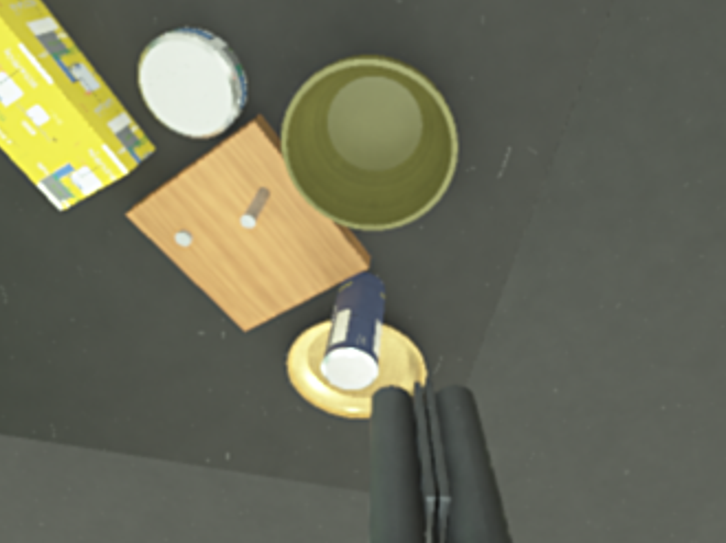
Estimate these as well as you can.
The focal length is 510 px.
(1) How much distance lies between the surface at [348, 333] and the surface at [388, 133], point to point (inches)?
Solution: 7.4
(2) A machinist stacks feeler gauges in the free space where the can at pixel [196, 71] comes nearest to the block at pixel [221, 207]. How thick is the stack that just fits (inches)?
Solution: 0.4
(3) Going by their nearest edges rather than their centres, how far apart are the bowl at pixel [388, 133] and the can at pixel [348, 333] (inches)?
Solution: 3.6
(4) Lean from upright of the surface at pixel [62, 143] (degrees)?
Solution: 90
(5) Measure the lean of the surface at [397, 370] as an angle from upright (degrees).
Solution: 88
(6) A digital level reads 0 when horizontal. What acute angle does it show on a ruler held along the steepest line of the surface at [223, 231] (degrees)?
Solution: 0
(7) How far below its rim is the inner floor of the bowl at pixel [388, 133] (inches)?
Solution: 2.6
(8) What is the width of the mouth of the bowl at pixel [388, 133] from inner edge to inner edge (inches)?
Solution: 5.3
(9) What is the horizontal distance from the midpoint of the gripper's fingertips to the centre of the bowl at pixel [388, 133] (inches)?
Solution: 2.8
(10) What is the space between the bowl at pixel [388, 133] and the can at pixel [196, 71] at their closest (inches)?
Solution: 2.1
